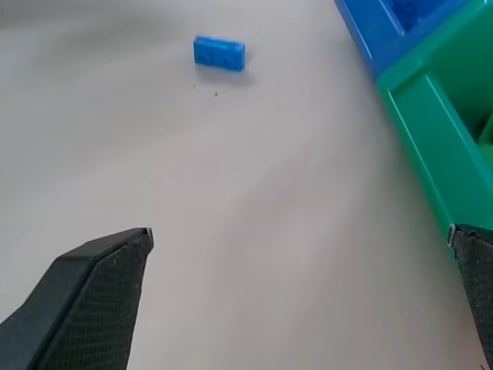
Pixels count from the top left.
Prompt: Give a pixel on a blue block, and its distance along the optical axis in cm. It may not be in the frame, in which case answer "missing".
Response: (220, 52), 28 cm

